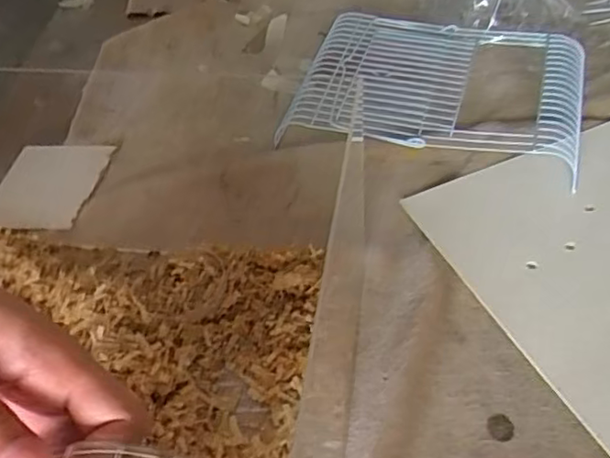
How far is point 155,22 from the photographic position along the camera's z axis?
2.178 ft

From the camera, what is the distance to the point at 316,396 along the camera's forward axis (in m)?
0.359

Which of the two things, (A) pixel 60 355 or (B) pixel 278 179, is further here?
(B) pixel 278 179

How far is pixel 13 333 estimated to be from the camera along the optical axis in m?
0.228

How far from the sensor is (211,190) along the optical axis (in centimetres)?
48.8

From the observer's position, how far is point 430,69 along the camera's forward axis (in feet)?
1.720

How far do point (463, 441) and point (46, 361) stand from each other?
224 mm

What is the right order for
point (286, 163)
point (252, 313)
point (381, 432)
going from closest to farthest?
point (381, 432) → point (252, 313) → point (286, 163)

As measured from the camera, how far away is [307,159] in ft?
1.623

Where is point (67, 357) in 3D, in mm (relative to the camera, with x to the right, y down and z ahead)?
(-90, 49, 236)

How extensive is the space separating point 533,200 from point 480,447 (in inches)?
7.47

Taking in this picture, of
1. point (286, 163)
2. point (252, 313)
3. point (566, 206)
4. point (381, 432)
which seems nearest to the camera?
point (381, 432)

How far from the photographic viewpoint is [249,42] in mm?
637

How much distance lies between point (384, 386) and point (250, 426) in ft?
0.260

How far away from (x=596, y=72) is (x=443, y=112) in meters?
0.173

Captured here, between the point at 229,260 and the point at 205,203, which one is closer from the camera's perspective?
the point at 229,260

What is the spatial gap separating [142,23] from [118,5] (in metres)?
0.065

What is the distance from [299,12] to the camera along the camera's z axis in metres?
0.672

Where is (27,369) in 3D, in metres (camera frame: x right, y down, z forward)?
(-0.102, 0.052, 0.229)

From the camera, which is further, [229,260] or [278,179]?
[278,179]

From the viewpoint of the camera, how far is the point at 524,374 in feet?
1.198

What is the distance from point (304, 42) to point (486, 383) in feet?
1.301

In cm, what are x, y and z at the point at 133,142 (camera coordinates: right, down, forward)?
(-14.6, -7.3, 53.0)
